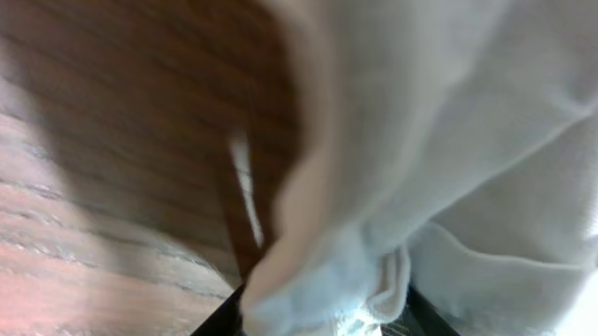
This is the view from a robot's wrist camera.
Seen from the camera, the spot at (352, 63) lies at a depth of 6.5 centimetres.
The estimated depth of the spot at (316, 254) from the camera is 8.5 centimetres.
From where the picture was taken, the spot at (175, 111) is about 6.6 centimetres away.
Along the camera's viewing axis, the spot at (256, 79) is 6.5 centimetres out.
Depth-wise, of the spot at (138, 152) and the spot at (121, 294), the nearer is the spot at (138, 152).
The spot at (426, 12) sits 6.1 centimetres from the camera.
